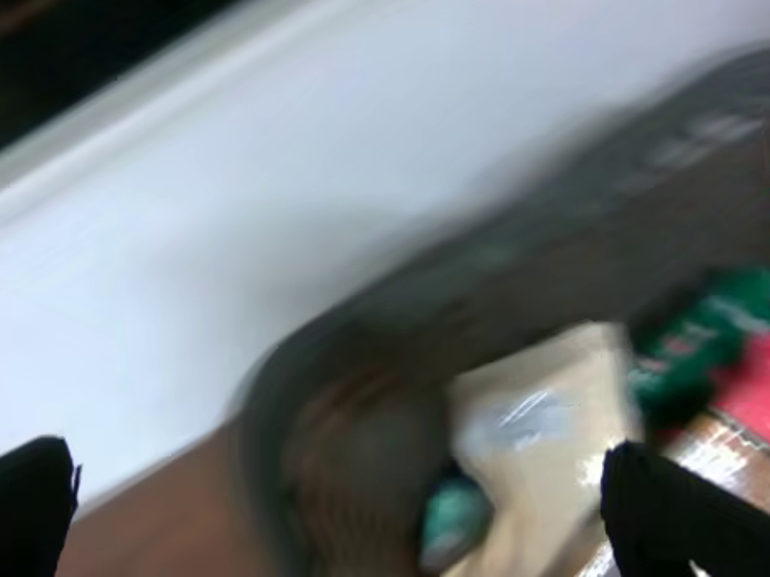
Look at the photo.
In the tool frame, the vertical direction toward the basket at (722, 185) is down.
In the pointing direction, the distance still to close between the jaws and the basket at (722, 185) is 0.318 meters.
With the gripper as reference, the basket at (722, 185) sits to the right.
